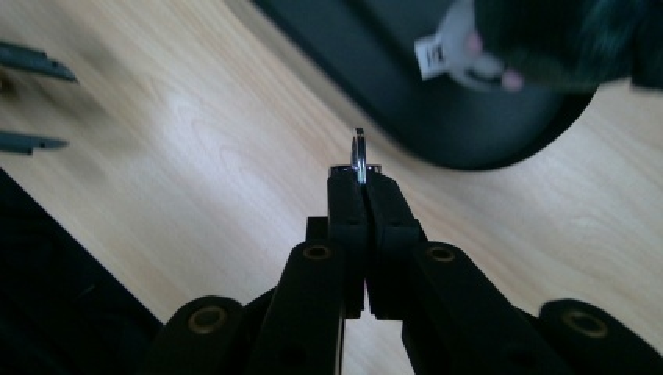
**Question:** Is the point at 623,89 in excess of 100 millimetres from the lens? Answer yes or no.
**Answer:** yes

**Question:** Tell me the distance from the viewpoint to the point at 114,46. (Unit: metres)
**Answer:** 0.257 metres, roughly.

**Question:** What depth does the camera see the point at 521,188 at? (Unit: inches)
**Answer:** Its depth is about 9.7 inches.

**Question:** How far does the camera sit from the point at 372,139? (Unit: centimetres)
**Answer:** Depth: 25.0 centimetres.

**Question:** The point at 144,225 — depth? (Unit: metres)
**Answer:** Approximately 0.269 metres.

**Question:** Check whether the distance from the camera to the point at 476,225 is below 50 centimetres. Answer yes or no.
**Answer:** yes

